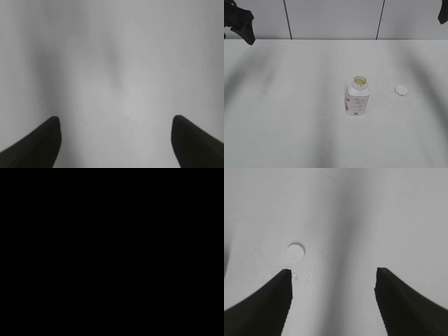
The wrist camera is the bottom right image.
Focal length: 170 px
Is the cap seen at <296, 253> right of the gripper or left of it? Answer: Left.
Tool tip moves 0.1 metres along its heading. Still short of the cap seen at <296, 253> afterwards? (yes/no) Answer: Yes.
